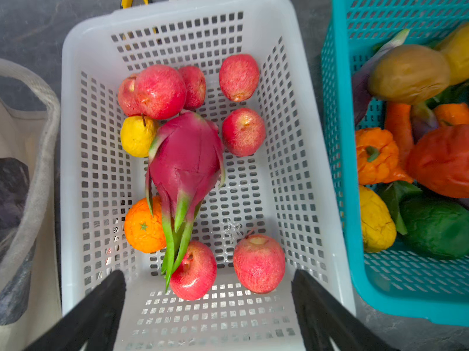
Would lifting the orange at (143, 226) straight up in the picture leave it on the left side of the image? Answer in JSON.
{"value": "yes"}
If a grasp were aimed at the exact centre of this view, on which side of the white basket at (307, 182) would the gripper close, left or right? Answer in JSON.
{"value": "left"}
Suppose the image is mirrored across its horizontal midline. Is the orange at (143, 226) then left or right of centre? Answer in JSON.
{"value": "left"}
